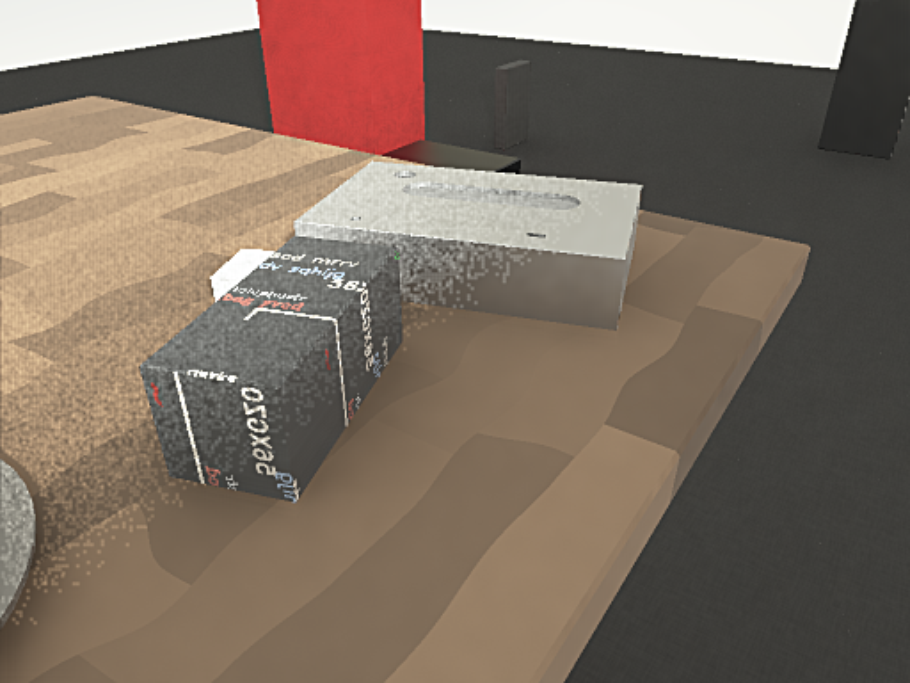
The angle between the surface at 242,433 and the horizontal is 90°.
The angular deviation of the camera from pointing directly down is 59°.
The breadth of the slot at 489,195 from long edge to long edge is 2.7 cm.
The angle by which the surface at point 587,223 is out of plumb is 90°.
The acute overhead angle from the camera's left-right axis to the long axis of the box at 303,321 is 74°.
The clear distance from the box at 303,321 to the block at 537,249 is 4.3 cm.
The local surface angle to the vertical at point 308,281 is 90°.
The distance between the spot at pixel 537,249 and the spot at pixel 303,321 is 14.4 cm.
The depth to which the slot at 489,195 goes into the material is 0.3 cm.
